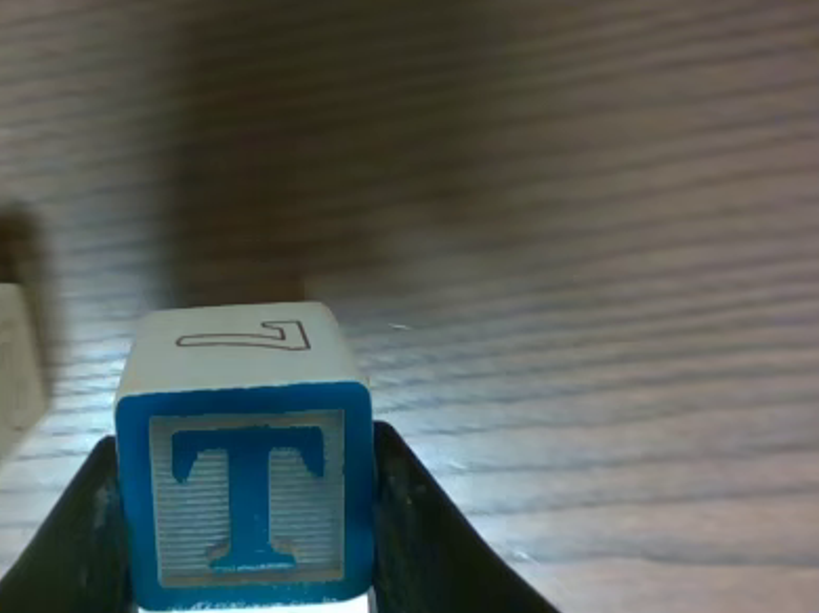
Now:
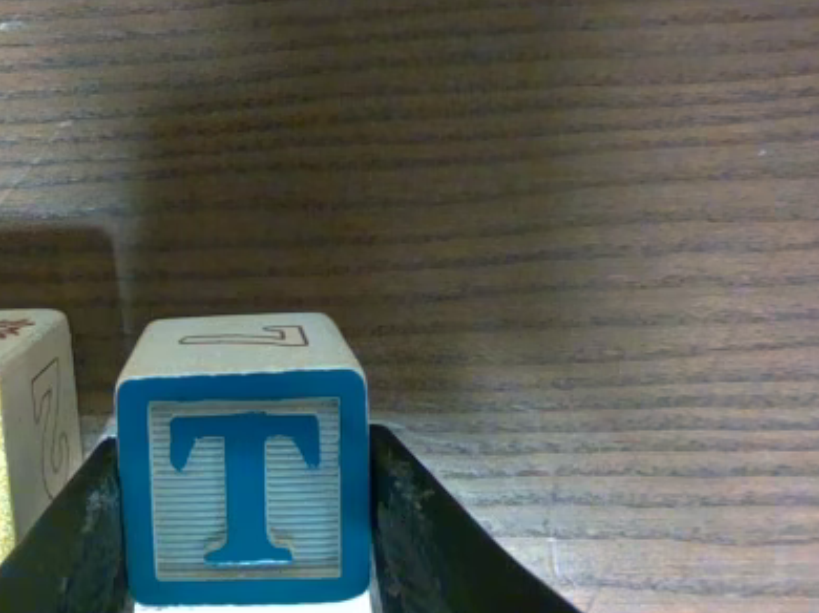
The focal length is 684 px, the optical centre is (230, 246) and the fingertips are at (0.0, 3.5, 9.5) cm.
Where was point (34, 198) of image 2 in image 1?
out of view
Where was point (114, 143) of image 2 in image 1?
[46, 143]
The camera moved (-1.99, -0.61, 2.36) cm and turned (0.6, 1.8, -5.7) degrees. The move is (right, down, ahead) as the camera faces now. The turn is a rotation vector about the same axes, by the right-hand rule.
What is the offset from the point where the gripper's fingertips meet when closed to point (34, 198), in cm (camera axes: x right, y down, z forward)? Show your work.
In image 1: out of view, so can't triangulate
Estimated depth ≈ 11.0 cm
Right of the camera = (x - centre x) · depth / focal length = (34 - 230) · 11.0 / 684 = -3.2 cm
Down from the camera = (y - centre y) · depth / focal length = (198 - 246) · 11.0 / 684 = -0.8 cm
Offset = (right, down, depth) - fingertips = (-3.2, -0.8, 11.0) - (0.0, 3.5, 9.5) = (-3.2, -4.3, 1.5) cm
Between the fingers? no
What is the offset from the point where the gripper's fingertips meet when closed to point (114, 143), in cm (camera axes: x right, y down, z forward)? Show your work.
In image 1: (46, 143)
Lens distortion: small
Without the rotation = (46, 143) rotated by (-0.6, -1.8, 5.7) degrees = (34, 130)
Shift in x = 34 - 114 = -80 px
Pixels from centre = 34 - 230 = -196 px
Depth = (focal length · move right - pixels from centre · move ahead) / shift = (684 · (-1.99) - (-196) · 2.36) / (-80) = (-1361.16 - (-462.56)) / (-80) = -898.6 / (-80) = 11.2 cm
Right of the camera = (x - centre x) · depth / focal length = (114 - 230) · 11.2 / 684 = -1.9 cm
Down from the camera = (y - centre y) · depth / focal length = (143 - 246) · 11.2 / 684 = -1.7 cm
Offset = (right, down, depth) - fingertips = (-1.9, -1.7, 11.2) - (0.0, 3.5, 9.5) = (-1.9, -5.2, 1.7) cm
Between the fingers? no
